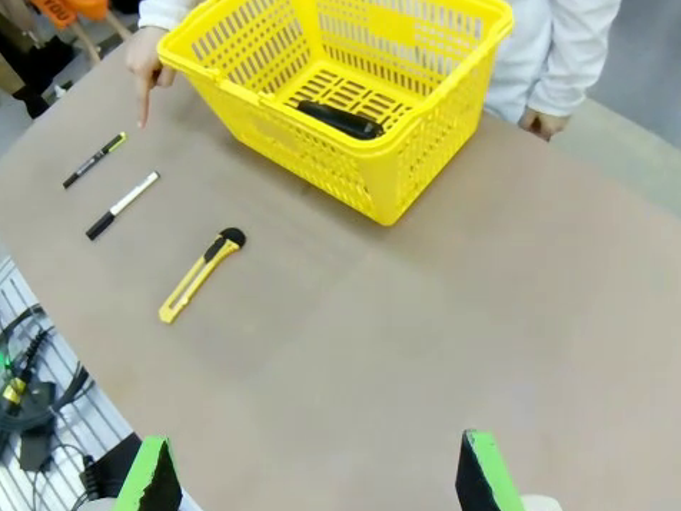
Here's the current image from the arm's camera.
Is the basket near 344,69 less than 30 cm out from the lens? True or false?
false
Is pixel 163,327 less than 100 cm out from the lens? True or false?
true
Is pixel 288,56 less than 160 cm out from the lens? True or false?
true
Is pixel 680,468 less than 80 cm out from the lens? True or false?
true
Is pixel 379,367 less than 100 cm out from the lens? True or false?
true
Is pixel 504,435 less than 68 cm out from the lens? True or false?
true
